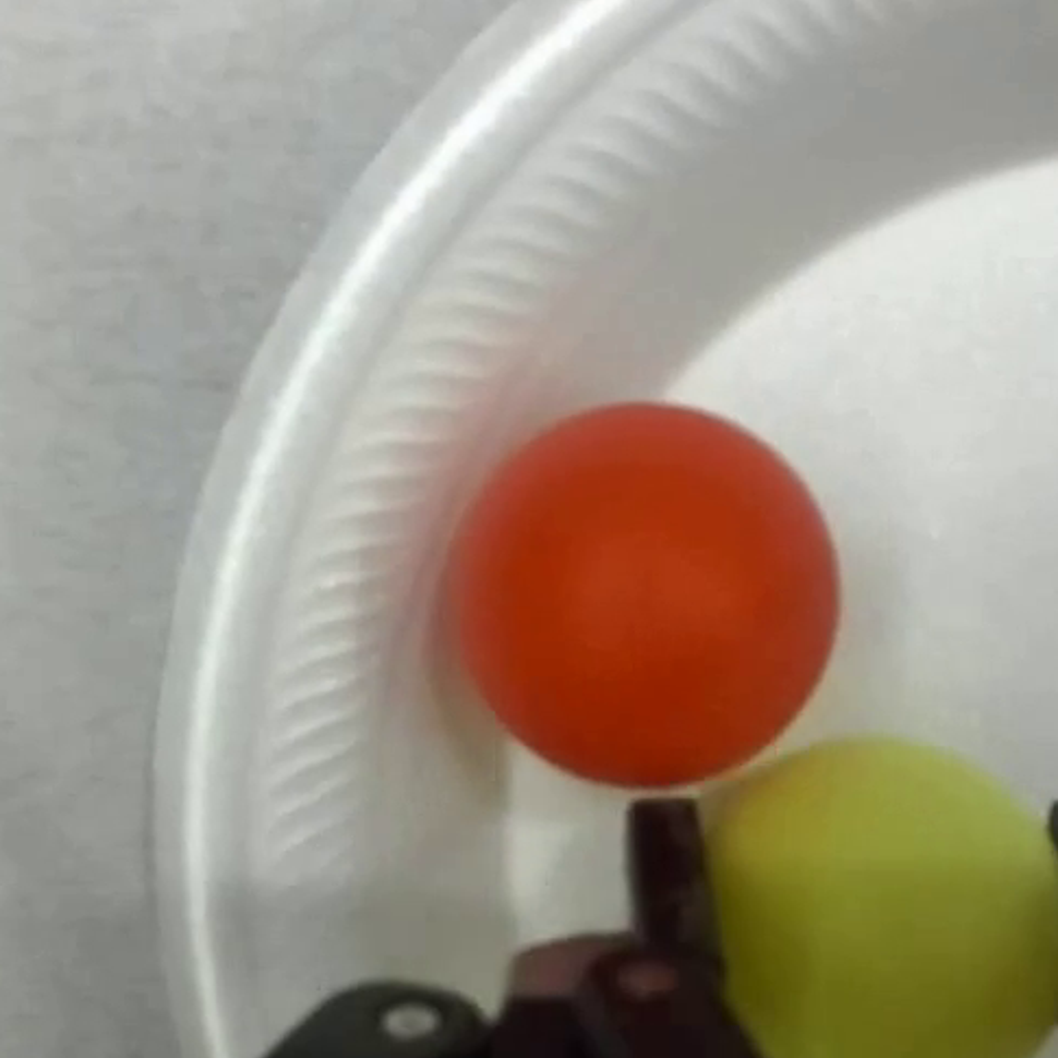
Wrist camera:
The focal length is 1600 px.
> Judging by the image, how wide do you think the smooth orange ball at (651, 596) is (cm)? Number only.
3.9
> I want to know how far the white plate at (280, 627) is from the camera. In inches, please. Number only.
6.4
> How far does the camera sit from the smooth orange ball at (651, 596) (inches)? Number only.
6.1
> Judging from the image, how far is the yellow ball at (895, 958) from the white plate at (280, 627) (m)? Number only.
0.070
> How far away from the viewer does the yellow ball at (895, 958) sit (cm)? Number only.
15.5
